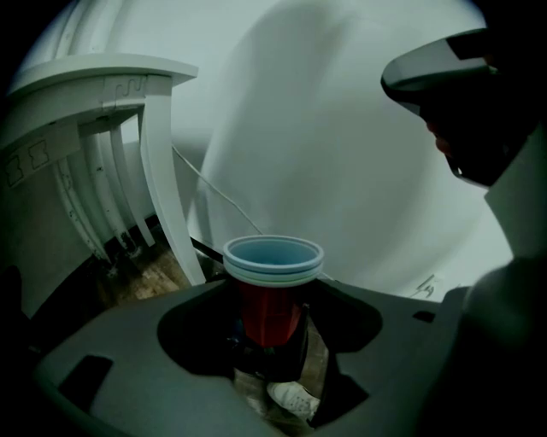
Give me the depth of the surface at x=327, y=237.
0.35 metres
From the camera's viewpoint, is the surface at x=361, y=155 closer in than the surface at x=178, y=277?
Yes
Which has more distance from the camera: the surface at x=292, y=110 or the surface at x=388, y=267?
The surface at x=388, y=267
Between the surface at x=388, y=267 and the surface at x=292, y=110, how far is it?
0.52 metres
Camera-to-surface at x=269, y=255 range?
0.11 metres
